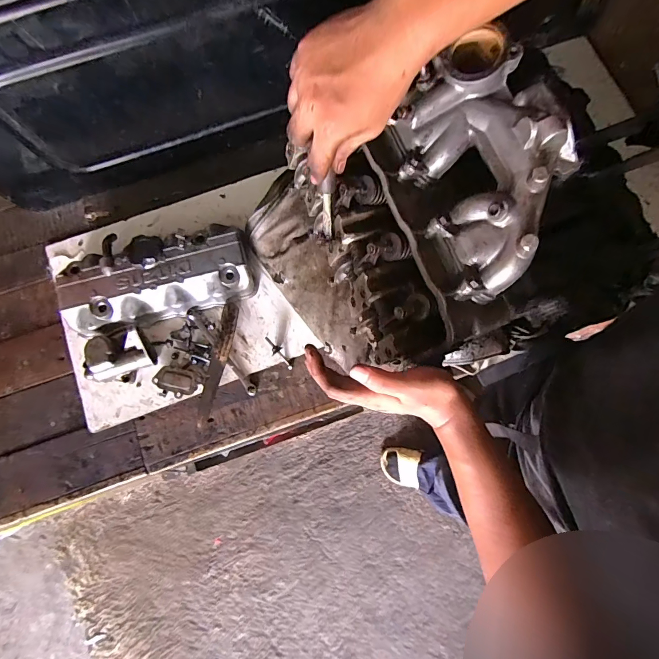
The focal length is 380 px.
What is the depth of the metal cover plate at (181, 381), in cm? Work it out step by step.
Opposite edges: (152, 379), (202, 384)
Physical size parallel to the image plane ≈ 8.7 cm
Apparent size = √((202 - 152)² + (384 - 379)²) = 50 px
Distance from the camera = focal length · physical size / apparent size = 380 · 8.7 / 50 = 66.1 cm
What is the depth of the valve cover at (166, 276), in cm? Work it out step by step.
Opposite edges: (58, 304), (249, 258)
Physical size parallel to the image plane ≈ 34.6 cm
Apparent size = √((249 - 58)² + (304 - 258)²) = 196 px
Distance from the camera = focal length · physical size / apparent size = 380 · 34.6 / 196 = 67.1 cm
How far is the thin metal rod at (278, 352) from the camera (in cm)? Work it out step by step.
Opposite edges: (264, 338), (292, 364)
Physical size parallel to the image plane ≈ 6.7 cm
Apparent size = √((292 - 264)² + (364 - 338)²) = 38 px
Distance from the camera = focal length · physical size / apparent size = 380 · 6.7 / 38 = 67.0 cm
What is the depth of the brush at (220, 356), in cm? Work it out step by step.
Opposite edges: (234, 301), (201, 428)
Physical size parallel to the image plane ≈ 22.5 cm
Apparent size = √((234 - 201)² + (428 - 301)²) = 131 px
Distance from the camera = focal length · physical size / apparent size = 380 · 22.5 / 131 = 65.3 cm
